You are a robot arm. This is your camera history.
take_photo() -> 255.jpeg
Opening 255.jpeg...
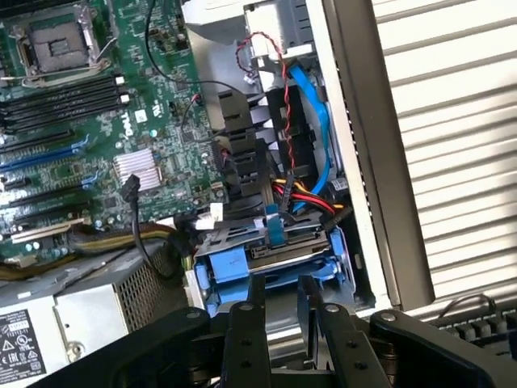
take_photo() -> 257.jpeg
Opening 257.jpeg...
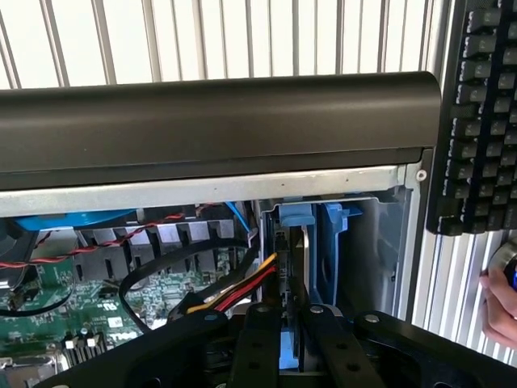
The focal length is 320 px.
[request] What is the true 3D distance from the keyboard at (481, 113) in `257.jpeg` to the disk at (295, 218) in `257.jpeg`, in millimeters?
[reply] 238 millimeters
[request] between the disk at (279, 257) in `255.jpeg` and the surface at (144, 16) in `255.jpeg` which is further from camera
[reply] The surface at (144, 16) in `255.jpeg`
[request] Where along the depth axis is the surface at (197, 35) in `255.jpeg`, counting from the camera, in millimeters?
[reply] 369 millimeters
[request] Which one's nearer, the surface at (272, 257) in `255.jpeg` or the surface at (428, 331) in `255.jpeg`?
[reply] The surface at (428, 331) in `255.jpeg`
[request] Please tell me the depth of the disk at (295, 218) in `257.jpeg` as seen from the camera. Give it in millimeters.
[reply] 150 millimeters
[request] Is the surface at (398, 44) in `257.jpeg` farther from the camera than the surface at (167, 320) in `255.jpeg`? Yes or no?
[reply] Yes
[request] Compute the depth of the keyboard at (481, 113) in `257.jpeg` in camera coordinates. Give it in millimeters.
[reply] 280 millimeters
